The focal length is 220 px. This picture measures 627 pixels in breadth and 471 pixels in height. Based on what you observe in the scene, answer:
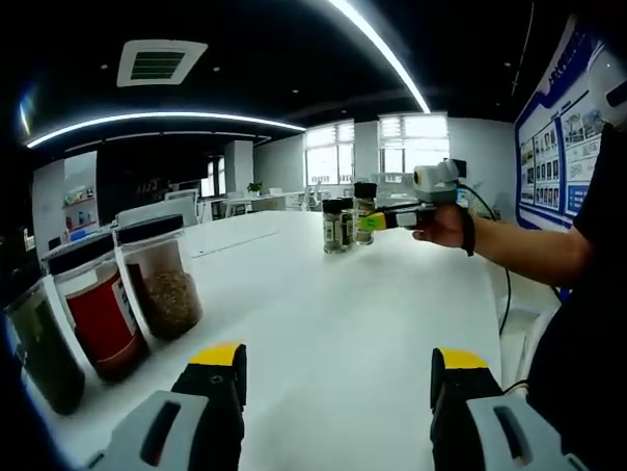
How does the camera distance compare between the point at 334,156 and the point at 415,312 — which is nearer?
the point at 415,312

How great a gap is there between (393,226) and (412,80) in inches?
130.74

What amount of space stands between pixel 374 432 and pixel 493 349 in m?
0.133

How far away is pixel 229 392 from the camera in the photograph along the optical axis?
6.5 centimetres

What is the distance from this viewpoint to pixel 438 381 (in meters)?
0.068

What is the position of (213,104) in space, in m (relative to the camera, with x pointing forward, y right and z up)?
(3.089, -1.812, 2.323)

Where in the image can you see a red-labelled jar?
(102, 311)

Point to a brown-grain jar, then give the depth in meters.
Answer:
(162,277), 0.177 meters

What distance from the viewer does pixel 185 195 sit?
2.103 m

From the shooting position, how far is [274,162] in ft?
20.722

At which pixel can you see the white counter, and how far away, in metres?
(326, 316), 0.224 metres

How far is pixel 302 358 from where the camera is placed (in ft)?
0.534

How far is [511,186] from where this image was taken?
2.927 m

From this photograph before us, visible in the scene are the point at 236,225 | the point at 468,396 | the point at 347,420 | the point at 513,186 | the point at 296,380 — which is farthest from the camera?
the point at 513,186

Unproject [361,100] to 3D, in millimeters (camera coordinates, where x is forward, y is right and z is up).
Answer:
(3602, 872, 2635)

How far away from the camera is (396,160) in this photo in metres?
4.295

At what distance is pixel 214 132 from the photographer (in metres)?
4.747

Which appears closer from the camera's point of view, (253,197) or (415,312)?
(415,312)

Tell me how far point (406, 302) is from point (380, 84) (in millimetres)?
3927

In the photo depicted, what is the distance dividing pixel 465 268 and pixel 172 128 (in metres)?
5.512

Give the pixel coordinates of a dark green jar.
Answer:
[41,347]
